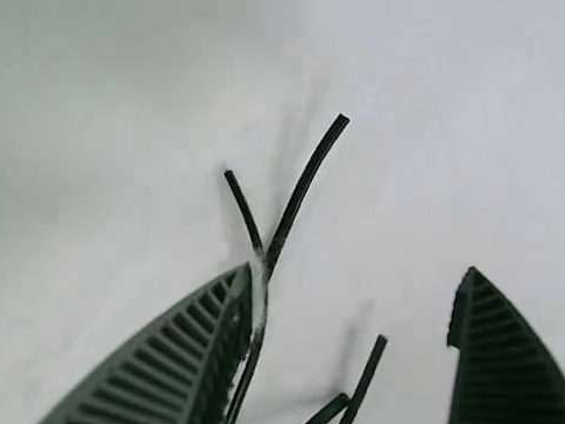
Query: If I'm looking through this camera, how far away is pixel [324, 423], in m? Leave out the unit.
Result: 0.212
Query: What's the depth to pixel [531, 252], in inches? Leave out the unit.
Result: 9.3
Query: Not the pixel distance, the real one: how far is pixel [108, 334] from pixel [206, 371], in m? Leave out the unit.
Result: 0.112
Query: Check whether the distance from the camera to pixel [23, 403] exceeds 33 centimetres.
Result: nope
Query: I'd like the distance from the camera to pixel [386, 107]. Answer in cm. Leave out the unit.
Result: 21.8
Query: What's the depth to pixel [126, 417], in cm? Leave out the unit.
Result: 8.4
